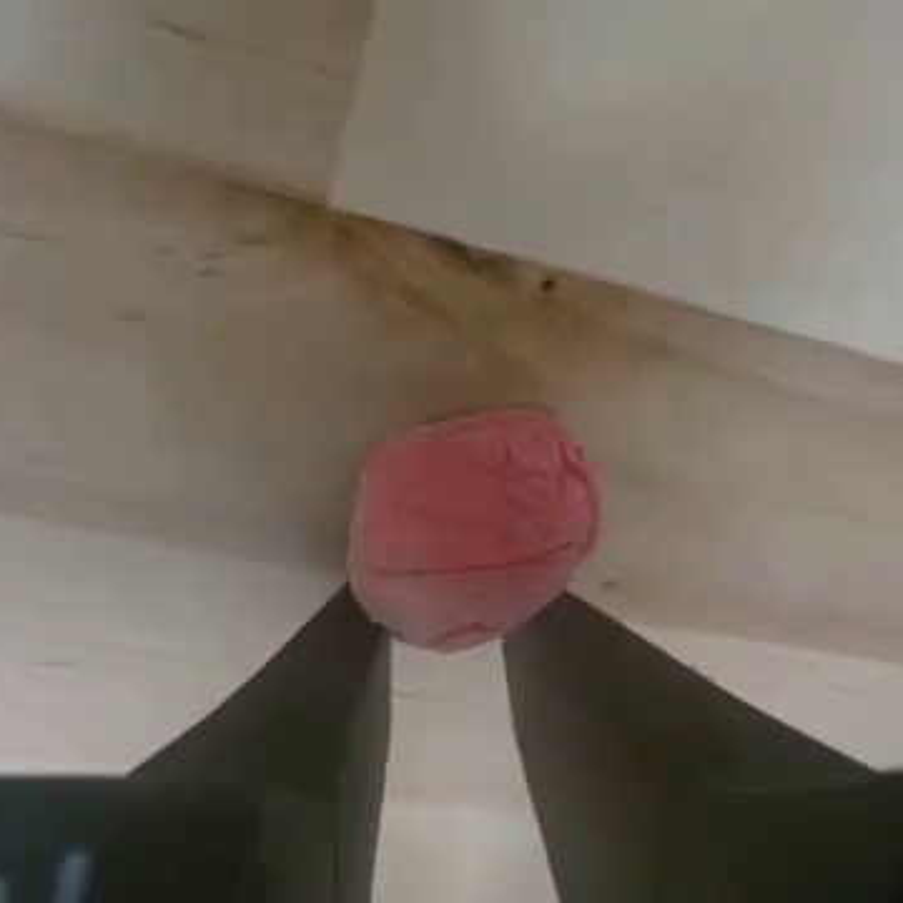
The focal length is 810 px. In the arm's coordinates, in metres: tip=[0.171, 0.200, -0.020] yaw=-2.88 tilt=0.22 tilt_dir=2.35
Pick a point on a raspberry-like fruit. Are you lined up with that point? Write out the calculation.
Raspberry-like fruit: at (472, 530)
Where the gripper would land: (458, 593)
Gap right in the image ≈ -0.004 m
Gap up in the image ≈ 0.027 m
Image right, in the arm's axes = (cos(yaw), sin(yaw)) = (cos(-2.88), sin(-2.88)) = (-0.966, -0.259)
Image up, in the arm's axes = (-sin(yaw), cos(yaw)) = (0.259, -0.966)
Move = gap right · image right + gap up · image up = -0.004 · (-0.966, -0.259) + 0.027 · (0.259, -0.966) = (0.011, -0.025) m
Target = tip + move = (0.171, 0.200) + (0.011, -0.025) = (0.182, 0.175) m
Distance to move = √(0.011² + (-0.025)²) = 0.027 m
Lined up (within 0.02 m)? 0.027 ≥ 0.02, so no
